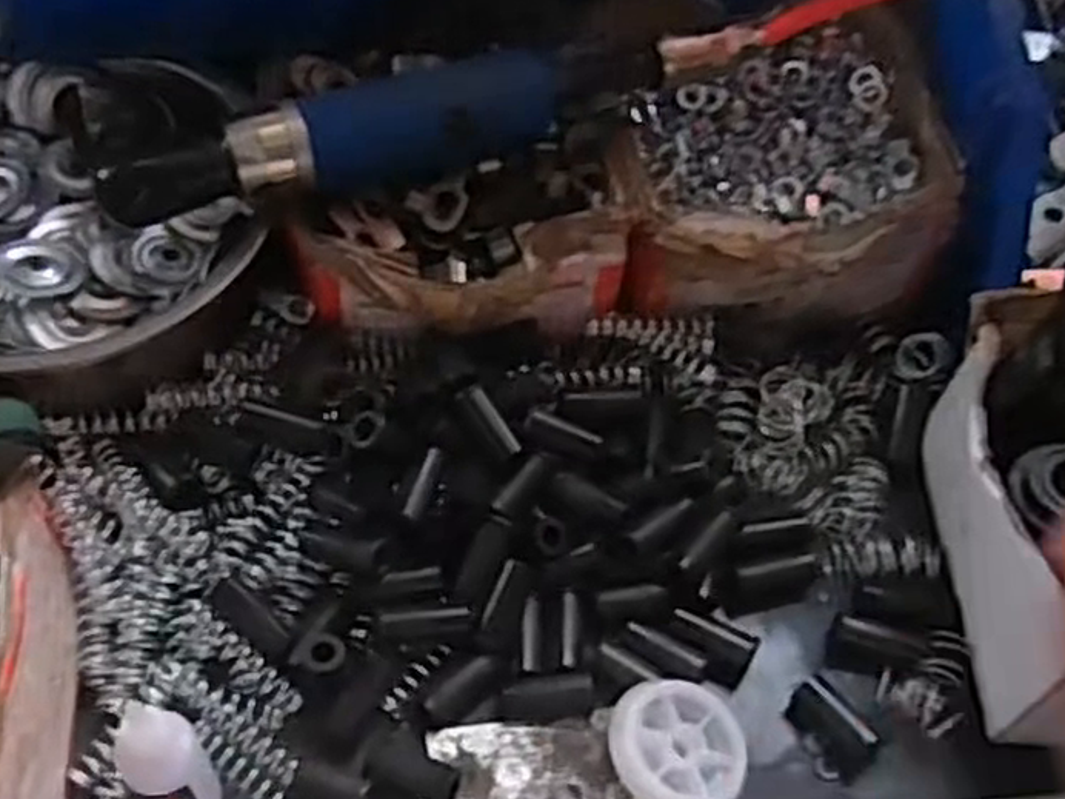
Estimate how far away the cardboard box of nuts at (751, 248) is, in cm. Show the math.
Opposite edges: (608, 162), (960, 162)
Physical span parallel to the image plane ≈ 15.8 cm
Apparent span = 960 − 608 = 352 px
Focal length ≈ 1090 px
Distance = focal length × physical span ÷ apparent span = 1090 × 15.8 ÷ 352 = 48.9 cm
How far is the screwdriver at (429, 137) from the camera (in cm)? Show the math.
Opposite edges: (100, 207), (758, 40)
Physical span parallel to the image plane ≈ 26.2 cm
Apparent span = √((758 − 100)² + (207 − 40)²) = 679 px
Distance = focal length × physical span ÷ apparent span = 1090 × 26.2 ÷ 679 = 42.1 cm
